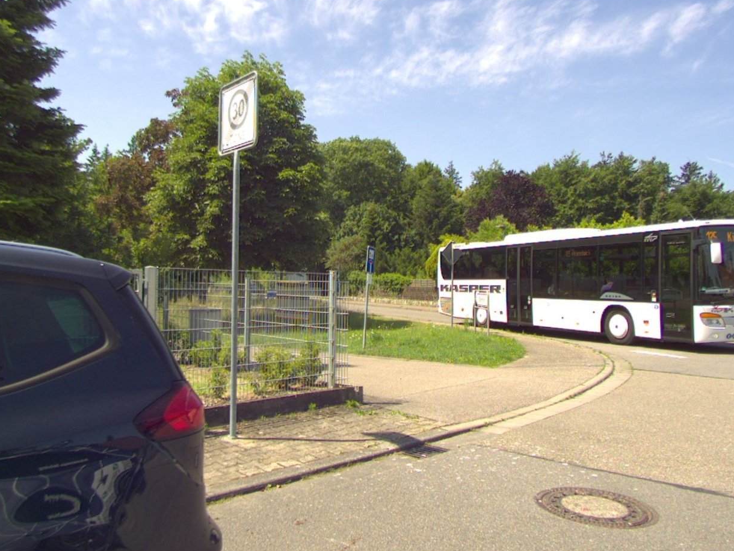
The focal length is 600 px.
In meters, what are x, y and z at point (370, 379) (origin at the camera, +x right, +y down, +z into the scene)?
(0.04, 1.62, 9.80)

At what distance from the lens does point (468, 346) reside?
1427 cm

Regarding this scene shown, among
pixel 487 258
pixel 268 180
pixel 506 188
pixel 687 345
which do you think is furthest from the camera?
pixel 506 188

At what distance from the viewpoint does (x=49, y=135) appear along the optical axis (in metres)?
11.0

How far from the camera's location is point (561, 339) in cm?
1751

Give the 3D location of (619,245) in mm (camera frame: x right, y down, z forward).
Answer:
(6916, -791, 17654)

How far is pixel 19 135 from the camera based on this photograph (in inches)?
449

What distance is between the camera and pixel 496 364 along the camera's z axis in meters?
12.3

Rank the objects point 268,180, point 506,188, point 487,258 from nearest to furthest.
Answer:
point 268,180 < point 487,258 < point 506,188

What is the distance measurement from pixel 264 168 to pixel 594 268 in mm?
11642

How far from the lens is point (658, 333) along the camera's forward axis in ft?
52.3

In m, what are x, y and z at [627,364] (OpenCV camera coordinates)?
(4.94, 1.65, 12.25)

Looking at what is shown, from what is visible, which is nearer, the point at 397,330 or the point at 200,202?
the point at 397,330

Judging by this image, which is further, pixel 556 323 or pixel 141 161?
pixel 141 161

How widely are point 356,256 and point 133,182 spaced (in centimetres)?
3137

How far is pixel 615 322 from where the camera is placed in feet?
56.4

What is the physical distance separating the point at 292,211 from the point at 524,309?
345 inches

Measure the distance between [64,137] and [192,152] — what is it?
844 centimetres

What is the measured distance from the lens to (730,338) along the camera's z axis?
1482 cm

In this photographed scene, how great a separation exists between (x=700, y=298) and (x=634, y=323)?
2019mm

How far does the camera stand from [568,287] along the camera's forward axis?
64.7 ft

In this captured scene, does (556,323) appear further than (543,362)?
Yes

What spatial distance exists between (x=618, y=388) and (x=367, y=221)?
49.9 meters
